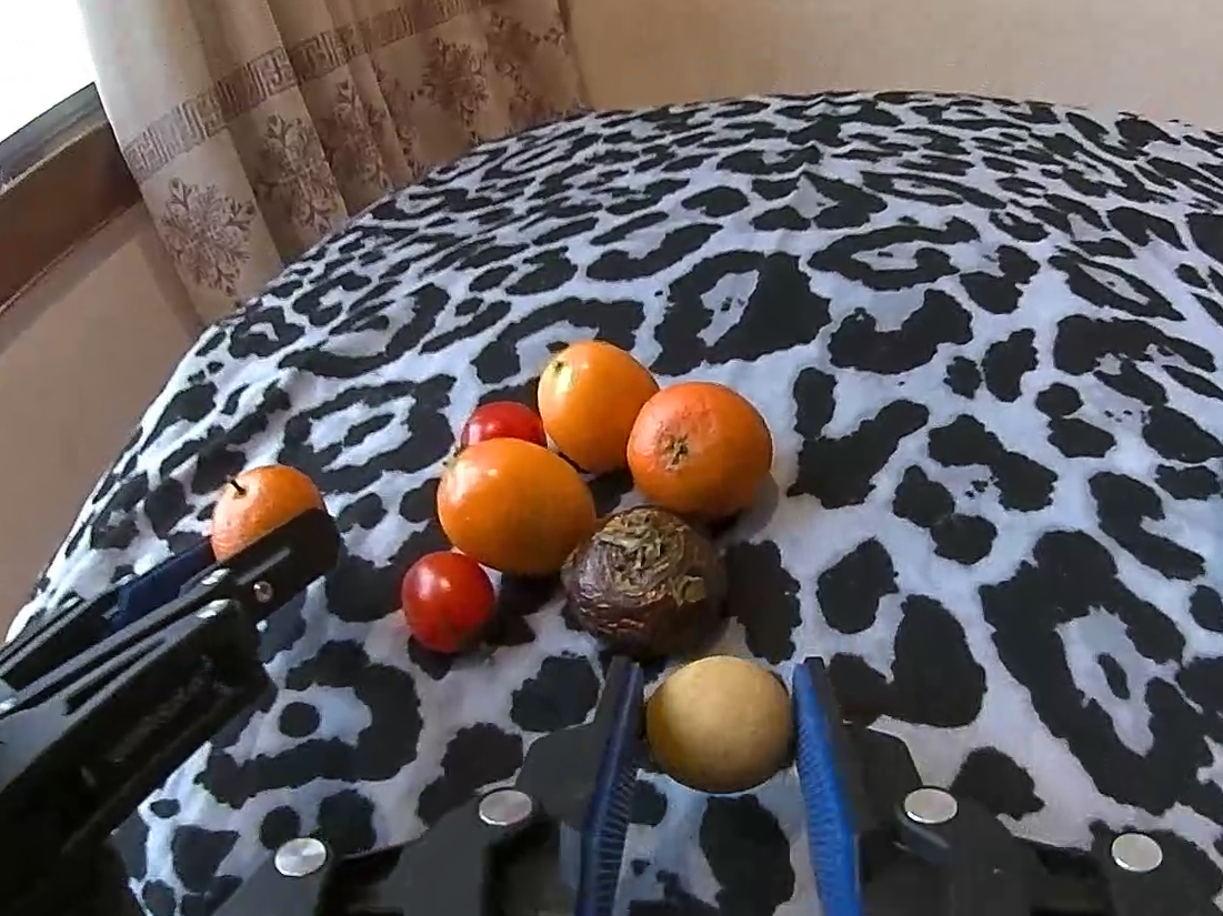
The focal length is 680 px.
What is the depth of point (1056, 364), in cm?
21.0
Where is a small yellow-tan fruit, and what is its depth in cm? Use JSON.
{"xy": [720, 723], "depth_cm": 11.3}
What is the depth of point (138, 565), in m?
0.226
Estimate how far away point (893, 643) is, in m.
0.161
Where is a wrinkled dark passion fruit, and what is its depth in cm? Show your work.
Position in the image: (642, 582)
Edges: (591, 536), (707, 634)
Span in pixels = √((707 - 591)² + (634 - 536)²) = 152 px
Real span ≈ 3.8 cm
Depth = focal length × real span / span in pixels = 680 × 3.8 / 152 = 17.0 cm
